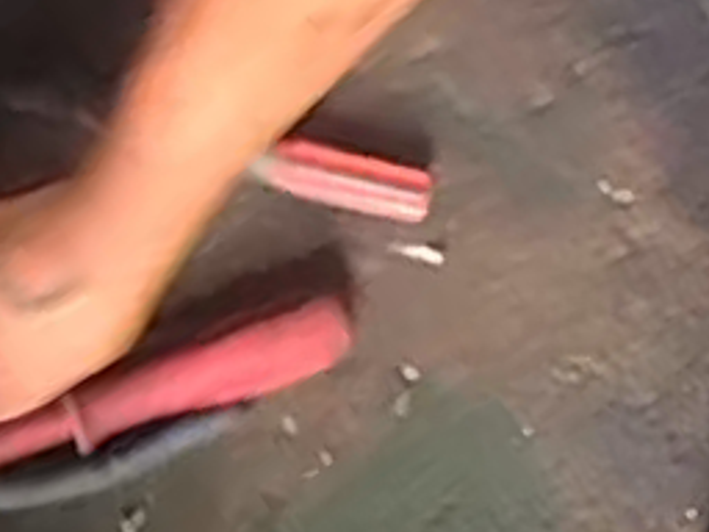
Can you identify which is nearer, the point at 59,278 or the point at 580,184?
the point at 59,278

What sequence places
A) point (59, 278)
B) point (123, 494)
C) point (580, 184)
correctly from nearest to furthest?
point (59, 278), point (123, 494), point (580, 184)

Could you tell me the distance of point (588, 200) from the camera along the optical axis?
26.77 inches

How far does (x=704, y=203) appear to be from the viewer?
681 millimetres

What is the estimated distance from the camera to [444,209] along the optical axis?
671 millimetres

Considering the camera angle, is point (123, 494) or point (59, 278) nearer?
point (59, 278)

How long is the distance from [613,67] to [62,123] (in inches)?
9.47

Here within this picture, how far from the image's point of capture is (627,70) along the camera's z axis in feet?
2.307

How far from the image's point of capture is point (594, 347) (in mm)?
655

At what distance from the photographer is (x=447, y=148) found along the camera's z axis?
68.2 centimetres

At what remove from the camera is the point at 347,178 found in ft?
2.114

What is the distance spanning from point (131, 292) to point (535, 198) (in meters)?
0.222

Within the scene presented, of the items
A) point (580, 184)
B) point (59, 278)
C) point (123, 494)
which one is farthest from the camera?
point (580, 184)

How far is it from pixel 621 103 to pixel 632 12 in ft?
0.156

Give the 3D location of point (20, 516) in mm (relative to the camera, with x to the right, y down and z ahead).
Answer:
(-128, 96, 610)

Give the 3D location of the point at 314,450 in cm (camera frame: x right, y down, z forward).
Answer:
(-1.6, 7.3, 63.4)

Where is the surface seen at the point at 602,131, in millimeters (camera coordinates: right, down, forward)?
(107, -58, 692)

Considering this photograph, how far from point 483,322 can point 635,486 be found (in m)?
0.090

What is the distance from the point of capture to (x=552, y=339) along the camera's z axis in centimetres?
65.6

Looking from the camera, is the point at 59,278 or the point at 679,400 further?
the point at 679,400

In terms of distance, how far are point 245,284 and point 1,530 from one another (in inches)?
5.46

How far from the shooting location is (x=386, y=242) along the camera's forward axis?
2.183 feet
